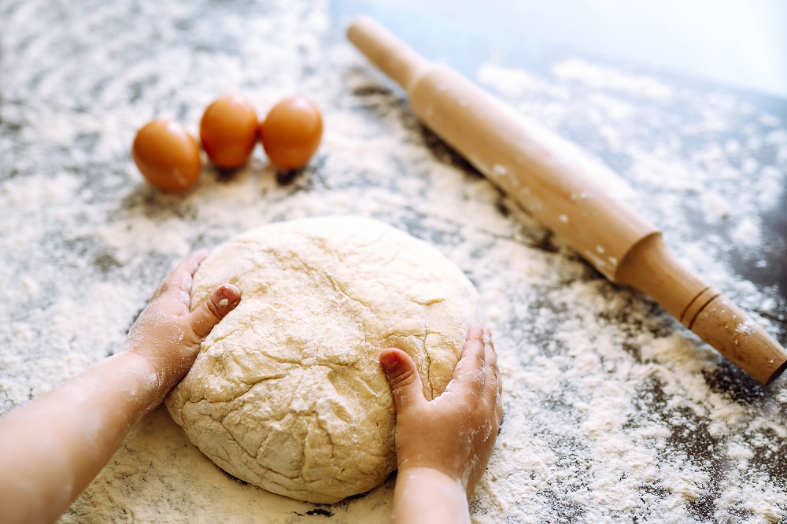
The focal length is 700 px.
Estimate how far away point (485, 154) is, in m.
0.53
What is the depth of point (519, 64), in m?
0.65
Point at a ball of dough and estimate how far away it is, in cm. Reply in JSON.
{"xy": [317, 351], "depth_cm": 38.6}
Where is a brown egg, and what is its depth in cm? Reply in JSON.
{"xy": [229, 131], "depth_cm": 51.9}
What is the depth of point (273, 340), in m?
0.39
